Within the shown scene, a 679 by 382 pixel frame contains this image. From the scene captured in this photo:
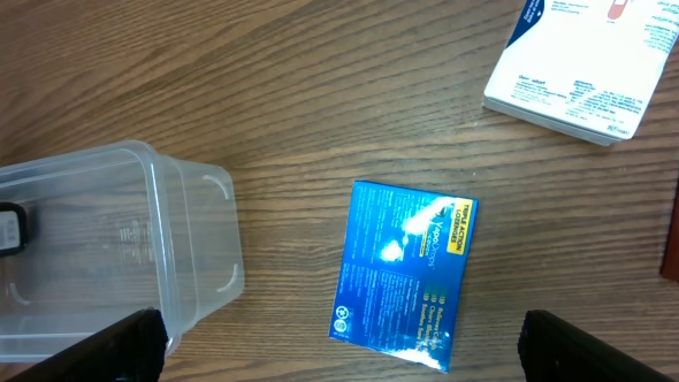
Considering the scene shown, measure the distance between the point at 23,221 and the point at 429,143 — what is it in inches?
16.26

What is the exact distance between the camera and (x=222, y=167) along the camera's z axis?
31.5 cm

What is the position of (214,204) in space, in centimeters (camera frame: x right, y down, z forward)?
(-9.5, 1.0, 28.2)

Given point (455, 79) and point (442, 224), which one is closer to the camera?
point (442, 224)

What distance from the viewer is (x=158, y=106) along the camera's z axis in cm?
33.8

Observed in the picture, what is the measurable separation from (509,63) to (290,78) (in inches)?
6.33

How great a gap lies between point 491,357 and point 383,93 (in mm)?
200

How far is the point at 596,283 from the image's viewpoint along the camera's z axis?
0.234 m

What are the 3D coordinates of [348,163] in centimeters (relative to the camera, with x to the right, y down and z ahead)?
(0.6, -2.0, 28.4)

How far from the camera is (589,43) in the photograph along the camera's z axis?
0.202 meters

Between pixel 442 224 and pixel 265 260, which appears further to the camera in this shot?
pixel 265 260

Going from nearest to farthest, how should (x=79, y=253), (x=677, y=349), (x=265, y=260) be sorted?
1. (x=677, y=349)
2. (x=265, y=260)
3. (x=79, y=253)

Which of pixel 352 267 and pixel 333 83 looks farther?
pixel 333 83

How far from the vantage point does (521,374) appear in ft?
0.812

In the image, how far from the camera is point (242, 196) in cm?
31.2

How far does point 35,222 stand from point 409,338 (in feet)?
1.306

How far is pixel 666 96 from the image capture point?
223mm

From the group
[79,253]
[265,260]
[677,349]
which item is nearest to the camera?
[677,349]

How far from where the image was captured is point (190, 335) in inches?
12.89

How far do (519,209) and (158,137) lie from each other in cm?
30.5

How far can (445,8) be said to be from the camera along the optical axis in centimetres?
26.2

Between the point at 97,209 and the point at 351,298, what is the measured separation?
0.272 m

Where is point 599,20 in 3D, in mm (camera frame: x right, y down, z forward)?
(139, -92, 200)
